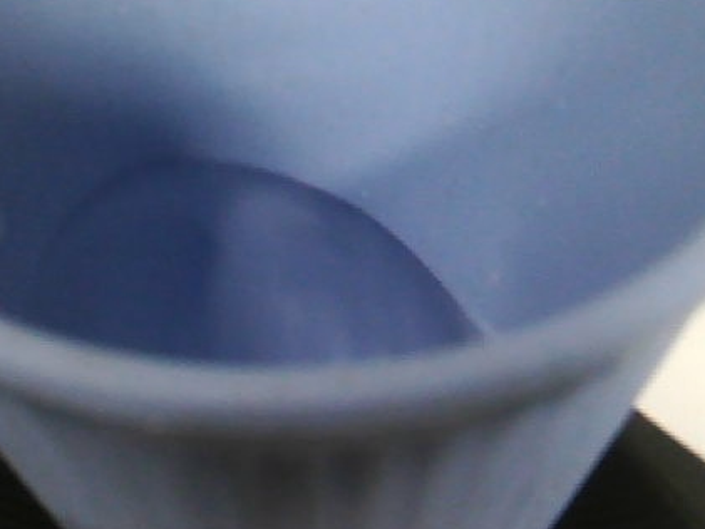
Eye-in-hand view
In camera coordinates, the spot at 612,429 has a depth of 0.075 m.
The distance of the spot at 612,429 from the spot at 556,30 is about 0.046 m.
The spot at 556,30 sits 0.095 m from the camera.
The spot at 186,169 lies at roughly 0.122 m from the camera.
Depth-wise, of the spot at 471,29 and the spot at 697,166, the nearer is the spot at 697,166.
